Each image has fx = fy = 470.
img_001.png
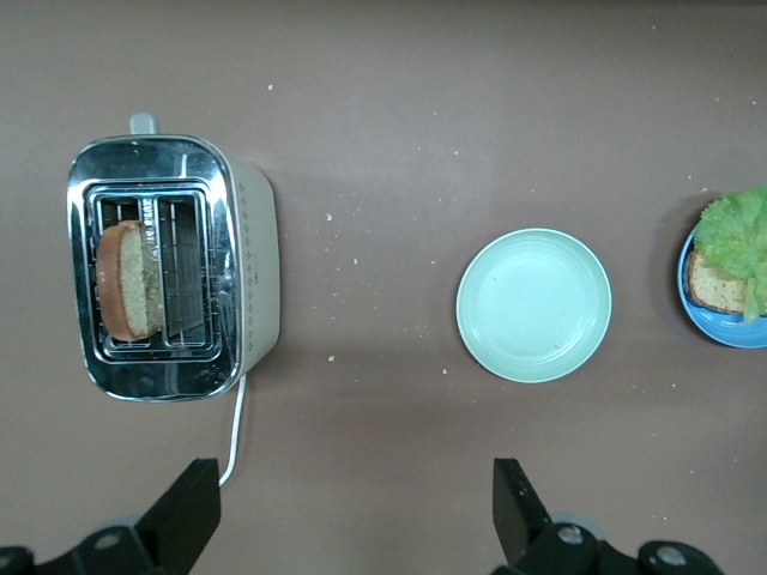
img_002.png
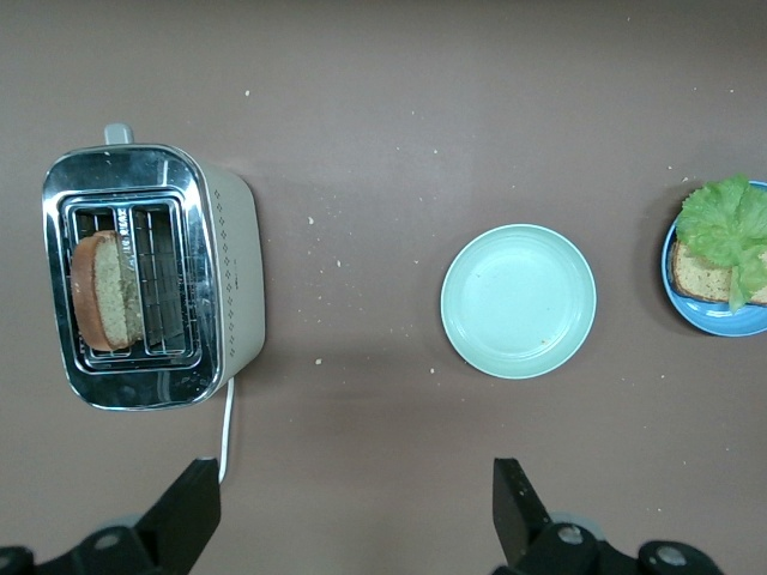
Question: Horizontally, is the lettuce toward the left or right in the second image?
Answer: right

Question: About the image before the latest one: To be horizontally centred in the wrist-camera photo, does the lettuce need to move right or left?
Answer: left

